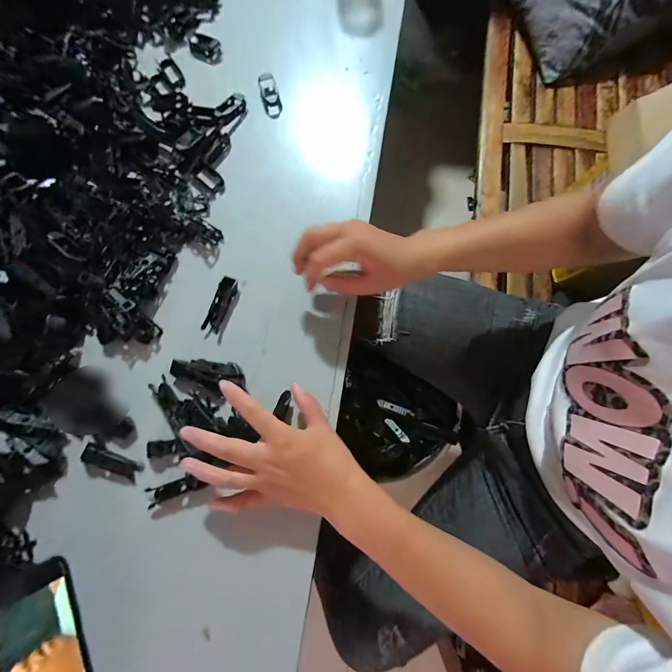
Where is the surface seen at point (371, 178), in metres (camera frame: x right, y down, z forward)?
(0.046, -0.205, 0.426)

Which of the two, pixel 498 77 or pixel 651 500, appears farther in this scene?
pixel 498 77

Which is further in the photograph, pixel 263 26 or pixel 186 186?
pixel 263 26

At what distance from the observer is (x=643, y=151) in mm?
436

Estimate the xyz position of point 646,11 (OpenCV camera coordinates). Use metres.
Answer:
(0.600, -0.627, 0.632)

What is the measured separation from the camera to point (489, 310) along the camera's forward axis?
1.551 feet

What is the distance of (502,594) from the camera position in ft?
0.886

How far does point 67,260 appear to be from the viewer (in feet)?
1.245

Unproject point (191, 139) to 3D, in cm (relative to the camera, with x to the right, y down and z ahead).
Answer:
(-18.4, -24.9, 41.5)

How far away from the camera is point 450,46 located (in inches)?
38.63

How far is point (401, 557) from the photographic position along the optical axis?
27.7cm

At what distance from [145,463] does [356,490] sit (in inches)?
9.21

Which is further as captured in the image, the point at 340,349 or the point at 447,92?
the point at 447,92

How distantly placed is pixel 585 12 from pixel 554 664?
1.015m

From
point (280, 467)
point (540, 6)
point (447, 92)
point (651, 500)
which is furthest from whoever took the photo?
point (447, 92)

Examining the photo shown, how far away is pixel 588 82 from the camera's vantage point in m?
0.709

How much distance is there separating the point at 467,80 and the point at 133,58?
3.122 feet

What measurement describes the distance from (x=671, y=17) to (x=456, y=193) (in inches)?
20.26

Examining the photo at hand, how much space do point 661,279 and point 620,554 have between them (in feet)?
0.603

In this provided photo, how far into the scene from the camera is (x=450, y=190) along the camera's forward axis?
1.046 metres

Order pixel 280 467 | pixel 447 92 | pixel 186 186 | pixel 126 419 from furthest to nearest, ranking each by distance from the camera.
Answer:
pixel 447 92 → pixel 186 186 → pixel 126 419 → pixel 280 467

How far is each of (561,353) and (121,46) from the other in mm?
703

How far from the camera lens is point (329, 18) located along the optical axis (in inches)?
19.21
